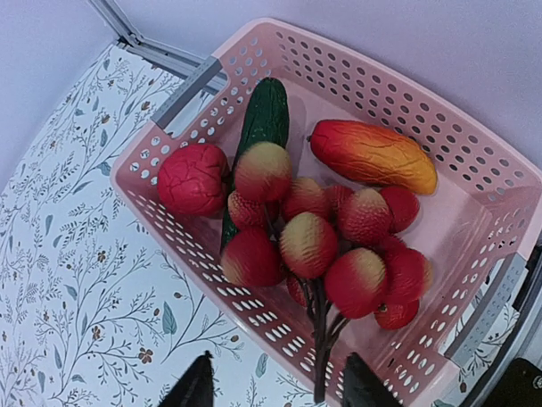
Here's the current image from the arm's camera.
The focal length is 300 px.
Input: Tell me whether the pink basket at (386,84) needs to go down or up in the image to reach the orange mango at (374,156).
1) down
2) up
Output: 1
Input: Does the gripper have to shift right to be in line with the orange mango at (374,156), which stays put?
1) Yes
2) No
Output: 1
Input: Is the pink basket at (386,84) located right of the jaws in this frame?
1) No
2) Yes
Output: 2
Input: Is the dark green cucumber at (265,116) located at a straight-line distance greater than 300mm from the gripper's fingertips?
1) No
2) Yes
Output: 1
